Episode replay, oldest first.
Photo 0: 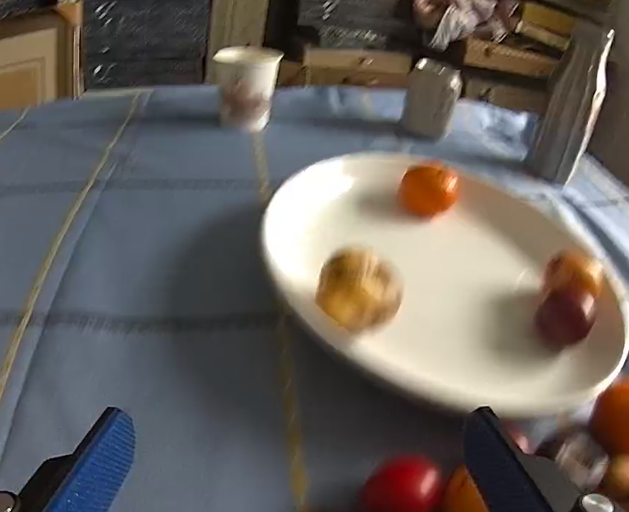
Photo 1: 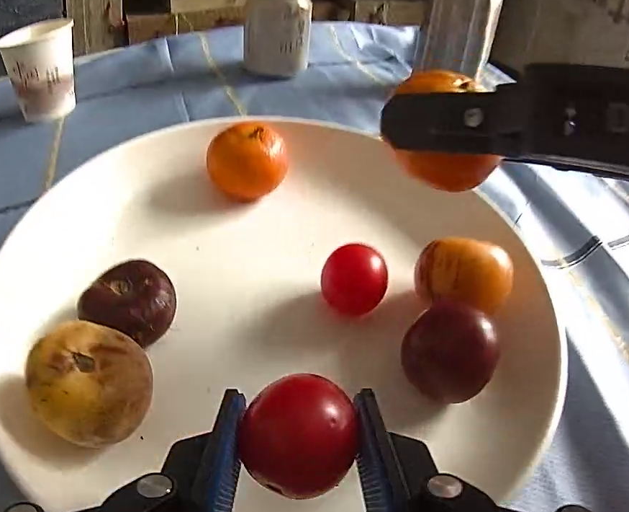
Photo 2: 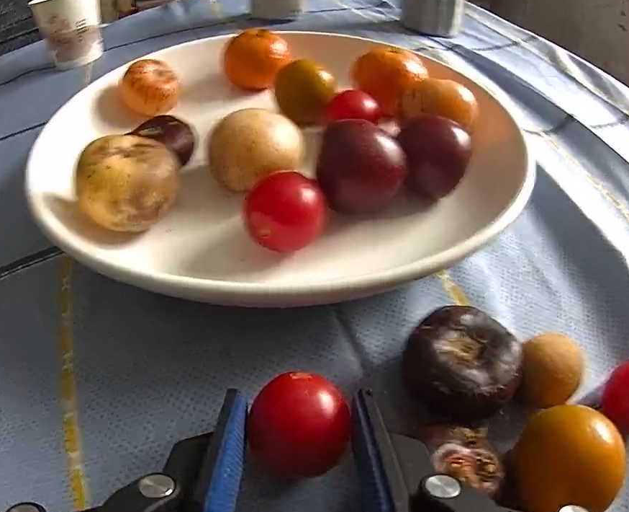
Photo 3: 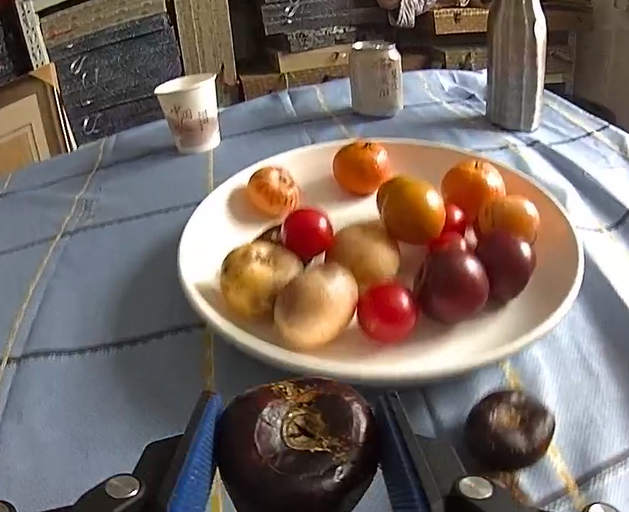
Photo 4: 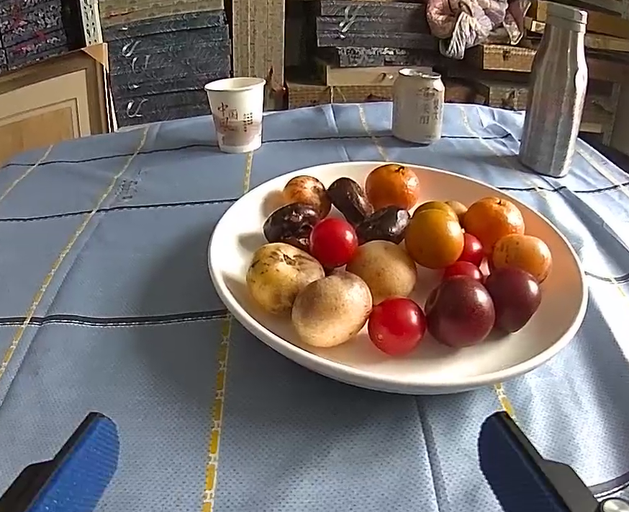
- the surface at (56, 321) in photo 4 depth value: 273 mm
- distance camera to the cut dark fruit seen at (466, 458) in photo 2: 108 mm
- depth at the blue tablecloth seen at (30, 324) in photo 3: 277 mm
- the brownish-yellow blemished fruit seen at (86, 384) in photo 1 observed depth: 121 mm
